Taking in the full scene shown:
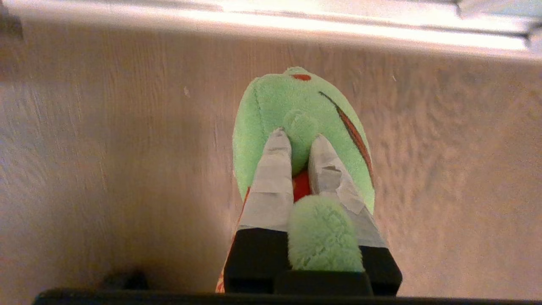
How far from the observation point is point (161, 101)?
0.562m

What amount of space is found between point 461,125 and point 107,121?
742 millimetres

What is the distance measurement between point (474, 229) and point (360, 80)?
17.08 inches

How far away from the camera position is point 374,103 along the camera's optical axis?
555 millimetres

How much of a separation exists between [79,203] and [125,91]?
28.2 cm

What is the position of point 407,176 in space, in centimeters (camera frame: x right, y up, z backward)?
(29.2, -5.2, -59.0)

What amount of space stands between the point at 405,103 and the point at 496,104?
0.615 ft

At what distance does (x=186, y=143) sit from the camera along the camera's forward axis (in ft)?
1.904

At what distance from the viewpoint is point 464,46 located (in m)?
0.466

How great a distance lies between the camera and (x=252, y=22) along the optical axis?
0.461 metres

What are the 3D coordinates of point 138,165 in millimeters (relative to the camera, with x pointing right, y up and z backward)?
(-295, -28, -593)

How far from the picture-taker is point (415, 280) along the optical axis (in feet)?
2.130

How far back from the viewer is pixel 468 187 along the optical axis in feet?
1.956

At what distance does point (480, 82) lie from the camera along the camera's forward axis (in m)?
0.544

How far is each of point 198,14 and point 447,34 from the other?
42.3 centimetres

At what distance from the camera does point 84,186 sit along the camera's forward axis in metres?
0.605

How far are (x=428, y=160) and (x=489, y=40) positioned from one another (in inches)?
9.59

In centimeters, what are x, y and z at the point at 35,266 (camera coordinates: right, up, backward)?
(-57.4, -27.4, -65.1)

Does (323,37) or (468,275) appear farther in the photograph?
(468,275)
